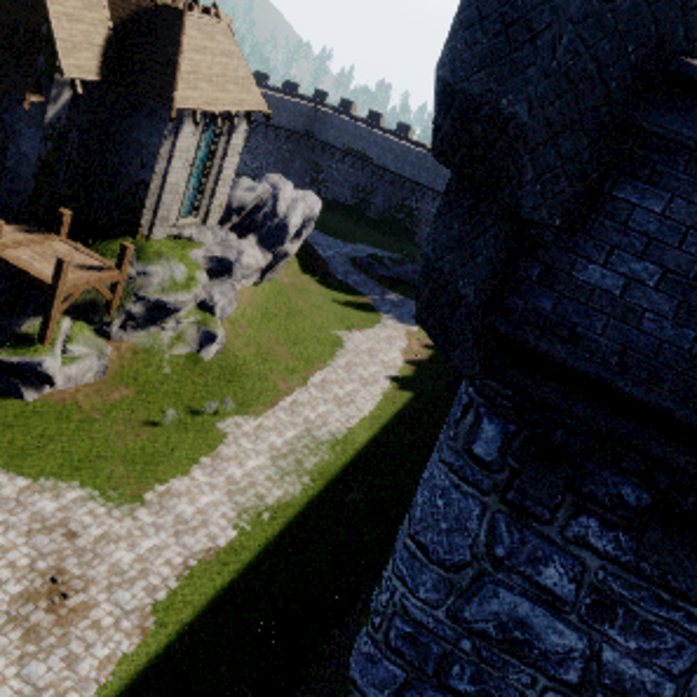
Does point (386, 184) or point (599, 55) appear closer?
point (599, 55)

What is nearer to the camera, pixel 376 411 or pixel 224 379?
pixel 224 379

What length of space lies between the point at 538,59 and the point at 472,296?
170cm

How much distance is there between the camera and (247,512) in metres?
25.2

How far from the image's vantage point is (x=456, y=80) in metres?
5.13

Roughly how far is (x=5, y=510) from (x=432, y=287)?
64.3 ft

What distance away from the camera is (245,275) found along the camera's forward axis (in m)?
34.0

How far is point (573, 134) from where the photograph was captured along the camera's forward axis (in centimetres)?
455

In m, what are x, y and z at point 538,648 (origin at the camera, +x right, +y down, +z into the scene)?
(1.62, 2.45, 6.58)

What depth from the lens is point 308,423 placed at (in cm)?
3097

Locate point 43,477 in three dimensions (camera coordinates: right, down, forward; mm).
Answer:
(-8853, 3580, 23609)

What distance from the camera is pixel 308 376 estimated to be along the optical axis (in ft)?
112

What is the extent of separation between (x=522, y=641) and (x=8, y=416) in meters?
22.4

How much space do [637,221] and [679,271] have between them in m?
0.42

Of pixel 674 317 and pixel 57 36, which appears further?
pixel 57 36

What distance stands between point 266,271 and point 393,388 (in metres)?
8.62

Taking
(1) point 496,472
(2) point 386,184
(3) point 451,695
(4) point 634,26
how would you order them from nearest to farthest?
1. (4) point 634,26
2. (1) point 496,472
3. (3) point 451,695
4. (2) point 386,184

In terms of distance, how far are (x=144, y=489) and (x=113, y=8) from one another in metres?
18.2

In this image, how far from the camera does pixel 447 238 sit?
222 inches

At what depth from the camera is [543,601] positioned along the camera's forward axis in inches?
253

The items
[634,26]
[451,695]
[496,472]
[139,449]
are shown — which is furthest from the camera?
[139,449]

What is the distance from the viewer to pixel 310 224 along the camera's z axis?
38361 mm

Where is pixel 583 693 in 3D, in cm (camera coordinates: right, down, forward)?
(197, 279, 652)
